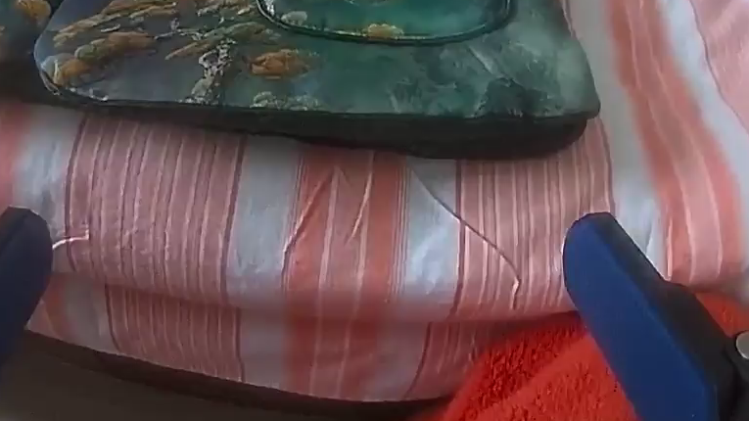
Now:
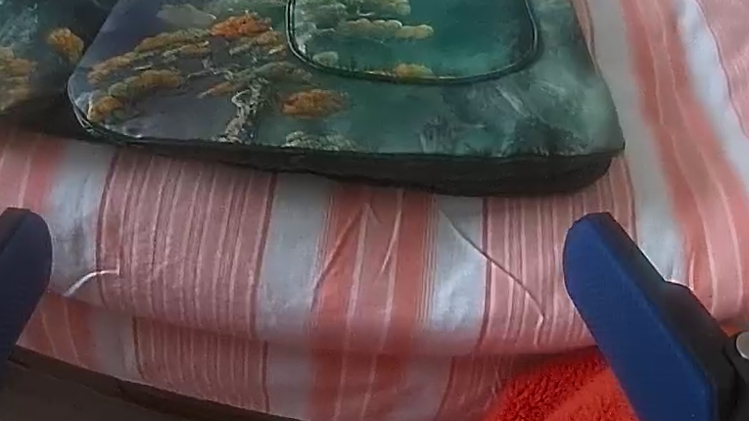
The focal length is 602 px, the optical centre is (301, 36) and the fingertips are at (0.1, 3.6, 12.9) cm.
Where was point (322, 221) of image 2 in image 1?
[292, 184]
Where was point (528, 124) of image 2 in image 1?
[501, 85]
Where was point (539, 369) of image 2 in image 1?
[517, 336]
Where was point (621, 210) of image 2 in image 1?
[598, 176]
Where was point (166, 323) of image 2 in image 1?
[138, 291]
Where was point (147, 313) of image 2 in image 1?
[118, 281]
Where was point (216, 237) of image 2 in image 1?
[185, 201]
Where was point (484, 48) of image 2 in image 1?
[456, 9]
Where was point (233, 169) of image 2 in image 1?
[201, 132]
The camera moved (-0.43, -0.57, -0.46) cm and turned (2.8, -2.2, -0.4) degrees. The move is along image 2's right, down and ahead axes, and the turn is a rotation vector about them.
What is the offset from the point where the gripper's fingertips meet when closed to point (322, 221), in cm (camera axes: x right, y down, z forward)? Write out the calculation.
Match in image 1: (292, 184)
Lens distortion: small
With the camera's turn undone = (292, 184) rotated by (-2.8, 2.2, 0.4) degrees = (314, 216)
Shift in x = 314 - 322 = -8 px, too small to triangulate
Depth by eye ≈ 28.6 cm
Right of the camera ≈ 1.1 cm
Down from the camera ≈ 9.1 cm
Offset = (right, down, depth) - fingertips = (1.1, 9.1, 28.6) - (0.1, 3.6, 12.9) = (1.0, 5.5, 15.7) cm
If I closed now, would that point be between the fingertips? no
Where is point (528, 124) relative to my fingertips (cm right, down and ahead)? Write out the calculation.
Match in image 1: (501, 85)
Lens distortion: small
With the camera's turn undone = (501, 85) rotated by (-2.8, 2.2, 0.4) degrees = (528, 117)
Shift in y = 117 - 124 = -7 px, too small to triangulate
Depth by eye ≈ 27.3 cm
Right of the camera ≈ 10.9 cm
Down from the camera ≈ 4.2 cm
Offset = (right, down, depth) - fingertips = (10.9, 4.2, 27.3) - (0.1, 3.6, 12.9) = (10.8, 0.6, 14.4) cm
If I closed now, would that point be between the fingertips? no
